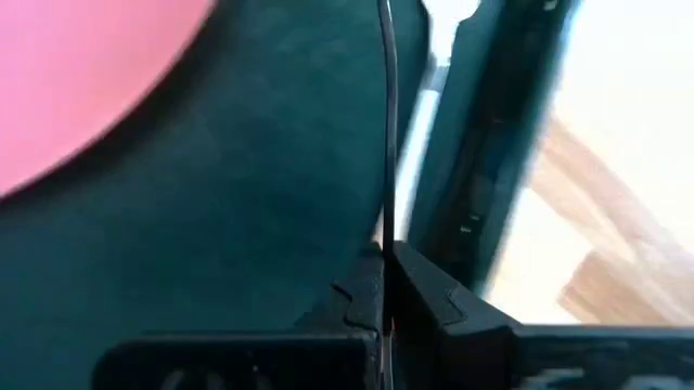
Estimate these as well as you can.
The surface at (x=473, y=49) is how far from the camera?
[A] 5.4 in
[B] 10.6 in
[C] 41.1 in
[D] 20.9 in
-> A
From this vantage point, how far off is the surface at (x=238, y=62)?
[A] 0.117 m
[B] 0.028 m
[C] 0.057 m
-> A
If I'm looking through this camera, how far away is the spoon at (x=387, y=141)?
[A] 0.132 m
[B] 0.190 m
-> A
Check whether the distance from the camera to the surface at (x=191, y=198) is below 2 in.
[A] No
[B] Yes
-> A
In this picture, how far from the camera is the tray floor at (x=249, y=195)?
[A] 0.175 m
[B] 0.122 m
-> B
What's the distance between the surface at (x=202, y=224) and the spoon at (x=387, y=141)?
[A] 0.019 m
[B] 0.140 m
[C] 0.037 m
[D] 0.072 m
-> D
